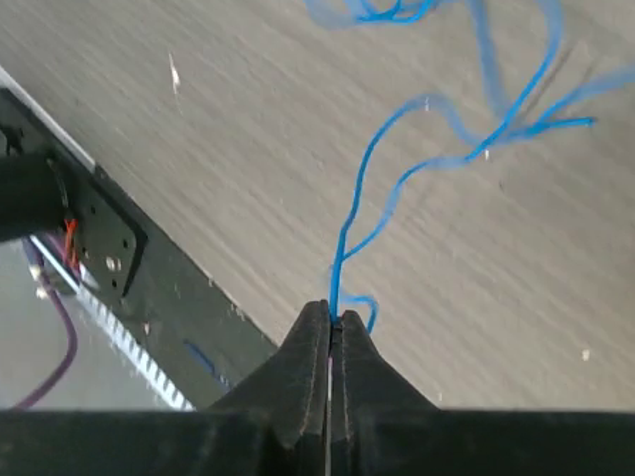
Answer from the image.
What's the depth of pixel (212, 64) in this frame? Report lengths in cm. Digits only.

31.6

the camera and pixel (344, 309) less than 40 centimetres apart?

Yes

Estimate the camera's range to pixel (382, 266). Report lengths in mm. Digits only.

279

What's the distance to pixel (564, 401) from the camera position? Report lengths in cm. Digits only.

23.6

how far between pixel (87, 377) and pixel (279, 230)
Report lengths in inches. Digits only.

11.4

